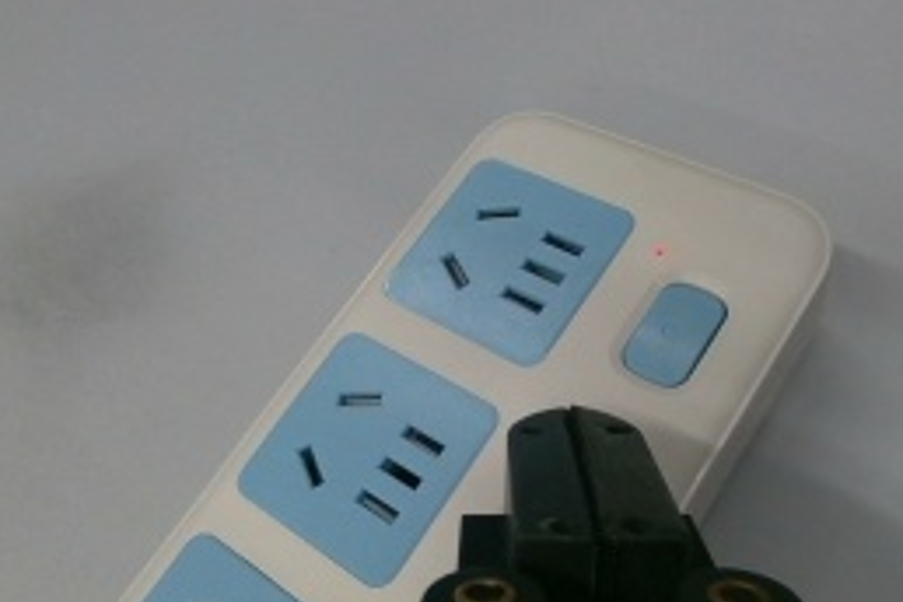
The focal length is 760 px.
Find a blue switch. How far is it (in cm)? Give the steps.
Position in the image: (673, 337)
Edge pixels: (644, 380), (703, 292)
Apparent size = sqrt((703 - 644)^2 + (380 - 292)^2) = 106 px
Actual size: about 1.8 cm
Depth = focal length * actual size / apparent size = 760 * 1.8 / 106 = 12.9 cm
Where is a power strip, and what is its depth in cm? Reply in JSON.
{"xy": [596, 278], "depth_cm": 12.7}
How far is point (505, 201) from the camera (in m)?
0.138
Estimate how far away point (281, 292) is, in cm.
17.7
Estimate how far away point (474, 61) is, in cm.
19.4
